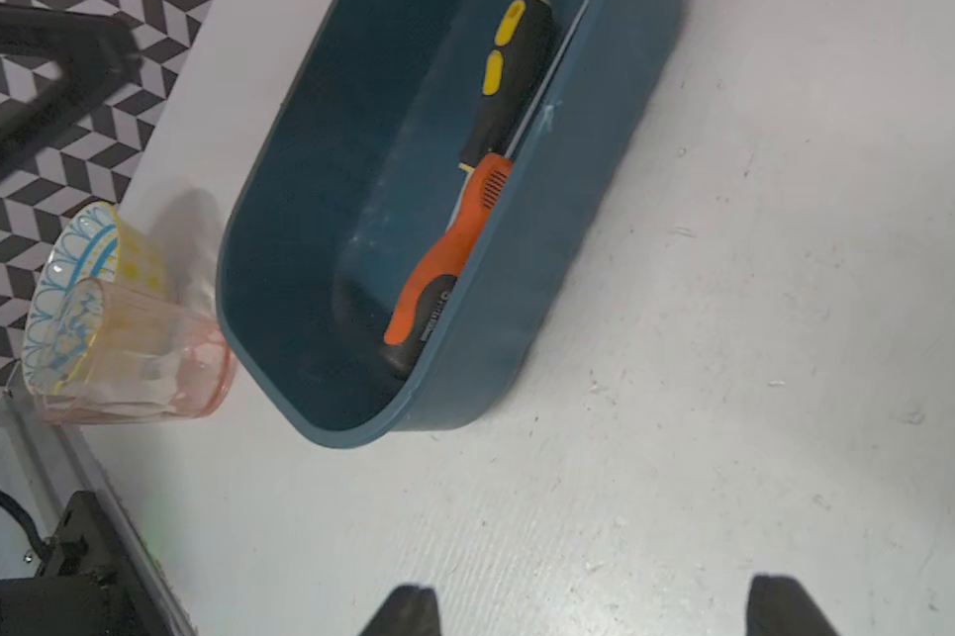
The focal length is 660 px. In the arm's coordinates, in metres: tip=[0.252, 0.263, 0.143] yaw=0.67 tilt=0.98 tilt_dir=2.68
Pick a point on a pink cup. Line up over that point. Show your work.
Pink cup: pixel (148, 364)
Where the gripper would land: (806, 562)
Error right in the image ≈ -0.317 m
Error up in the image ≈ 0.080 m
Image right, in the arm's axes = (cos(yaw), sin(yaw)) = (cos(0.67), sin(0.67)) = (0.784, 0.621)
Image up, in the arm's axes = (-sin(yaw), cos(yaw)) = (-0.621, 0.784)
Move = error right × image right + error up × image up = -0.317 × (0.784, 0.621) + 0.080 × (-0.621, 0.784) = (-0.298, -0.134) m
Goal = tip + move = (0.252, 0.263) + (-0.298, -0.134) = (-0.046, 0.129) m
Distance to move = √((-0.298)² + (-0.134)²) = 0.327 m
Lined up already (within 0.02 m)? 0.327 ≥ 0.02, so no
